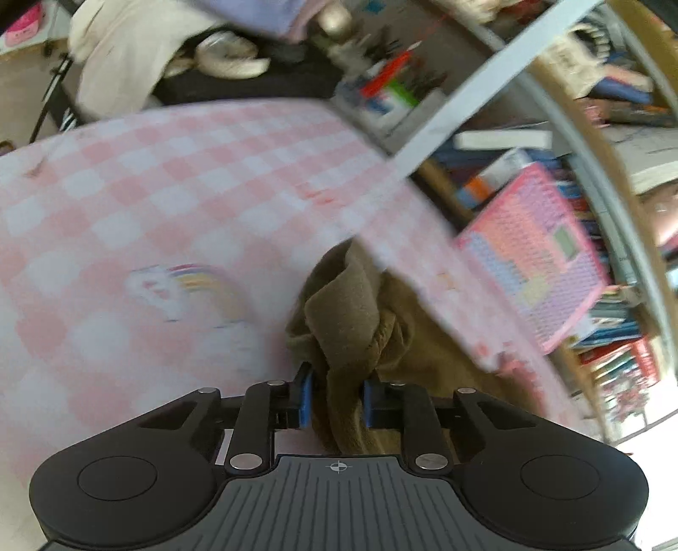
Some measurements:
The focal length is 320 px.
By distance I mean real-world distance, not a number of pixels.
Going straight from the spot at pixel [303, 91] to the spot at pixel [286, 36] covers 11.9 cm.
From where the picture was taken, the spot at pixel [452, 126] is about 43.0 cm away.
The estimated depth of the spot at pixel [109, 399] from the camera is 11.8 cm.
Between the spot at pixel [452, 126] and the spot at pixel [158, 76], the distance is 42.1 cm.
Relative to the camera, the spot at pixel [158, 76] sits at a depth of 24.5 cm.
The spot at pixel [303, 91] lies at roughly 42.3 cm from the camera.
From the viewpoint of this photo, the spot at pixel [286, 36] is 30.5 cm away.
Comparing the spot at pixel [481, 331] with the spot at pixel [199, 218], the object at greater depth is the spot at pixel [481, 331].
